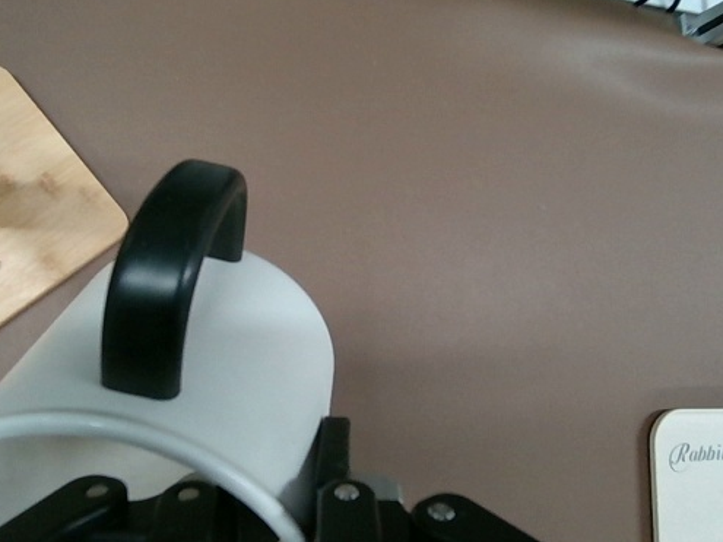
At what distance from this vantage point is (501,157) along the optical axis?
1.804ft

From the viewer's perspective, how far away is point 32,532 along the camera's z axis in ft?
0.32

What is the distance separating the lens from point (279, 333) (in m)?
0.15

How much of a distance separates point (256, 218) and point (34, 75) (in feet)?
0.67

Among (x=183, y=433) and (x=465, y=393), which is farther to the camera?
(x=465, y=393)

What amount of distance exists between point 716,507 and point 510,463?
0.787 feet

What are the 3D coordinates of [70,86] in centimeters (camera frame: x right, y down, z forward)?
(-22.9, -14.5, 43.3)

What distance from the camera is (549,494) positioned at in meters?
0.53

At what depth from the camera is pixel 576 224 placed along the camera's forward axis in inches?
22.37

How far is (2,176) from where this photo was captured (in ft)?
1.33

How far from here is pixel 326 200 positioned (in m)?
0.49

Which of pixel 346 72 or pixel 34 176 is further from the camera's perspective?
pixel 346 72

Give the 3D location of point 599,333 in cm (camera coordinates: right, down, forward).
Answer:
(23.3, 6.1, 56.3)

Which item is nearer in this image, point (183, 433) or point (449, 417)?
point (183, 433)

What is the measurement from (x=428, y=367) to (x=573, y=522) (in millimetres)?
203

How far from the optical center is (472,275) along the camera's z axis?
526 millimetres

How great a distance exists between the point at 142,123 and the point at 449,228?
0.28 m
